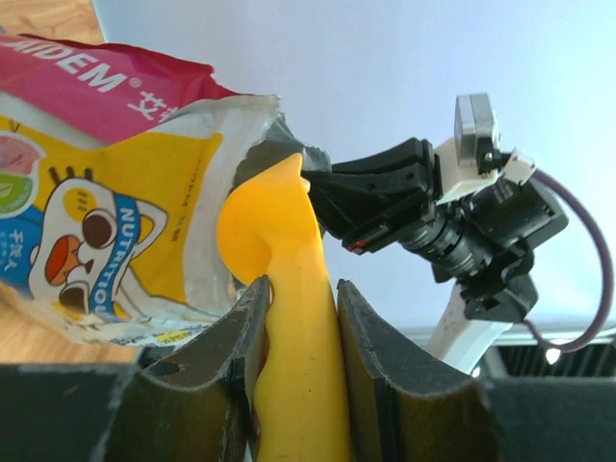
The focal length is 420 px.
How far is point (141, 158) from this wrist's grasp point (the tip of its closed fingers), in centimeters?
15.2

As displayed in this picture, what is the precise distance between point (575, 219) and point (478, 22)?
40.9 cm

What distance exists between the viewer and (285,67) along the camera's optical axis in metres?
0.674

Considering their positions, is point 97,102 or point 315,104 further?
point 315,104

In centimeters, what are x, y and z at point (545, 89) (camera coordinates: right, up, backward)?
(37.5, 22.5, -65.3)

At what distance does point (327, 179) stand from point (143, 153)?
0.150m

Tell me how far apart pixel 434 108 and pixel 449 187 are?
1.361 feet

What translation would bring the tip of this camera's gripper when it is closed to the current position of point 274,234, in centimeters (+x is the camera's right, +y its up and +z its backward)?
(-1.2, 1.7, -1.6)

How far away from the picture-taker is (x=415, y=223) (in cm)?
33.4

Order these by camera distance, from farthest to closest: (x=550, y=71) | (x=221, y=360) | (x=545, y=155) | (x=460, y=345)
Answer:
(x=545, y=155) > (x=550, y=71) > (x=460, y=345) > (x=221, y=360)

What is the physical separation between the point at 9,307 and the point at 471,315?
46.4 cm

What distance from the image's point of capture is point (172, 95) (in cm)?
28.6

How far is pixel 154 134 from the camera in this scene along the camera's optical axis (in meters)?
0.248

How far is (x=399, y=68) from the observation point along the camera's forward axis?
661 millimetres

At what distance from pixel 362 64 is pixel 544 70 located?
281 millimetres

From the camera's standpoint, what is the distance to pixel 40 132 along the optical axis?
0.259m

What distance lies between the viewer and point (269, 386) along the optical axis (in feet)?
0.337

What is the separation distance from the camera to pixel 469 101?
308mm

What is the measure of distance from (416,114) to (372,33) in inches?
5.82

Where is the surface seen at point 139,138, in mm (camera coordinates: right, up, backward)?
(-101, 55, -248)

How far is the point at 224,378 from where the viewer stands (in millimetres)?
66

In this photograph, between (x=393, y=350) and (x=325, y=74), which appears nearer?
(x=393, y=350)

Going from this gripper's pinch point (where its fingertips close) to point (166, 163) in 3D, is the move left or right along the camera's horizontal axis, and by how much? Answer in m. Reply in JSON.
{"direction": "left", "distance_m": 0.083}

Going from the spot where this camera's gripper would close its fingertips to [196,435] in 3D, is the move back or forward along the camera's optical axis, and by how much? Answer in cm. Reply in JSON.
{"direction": "back", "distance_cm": 9.8}

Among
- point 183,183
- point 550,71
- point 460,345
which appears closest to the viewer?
point 183,183

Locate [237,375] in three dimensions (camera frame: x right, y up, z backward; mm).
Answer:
(-12, -25, -70)

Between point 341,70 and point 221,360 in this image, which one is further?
point 341,70
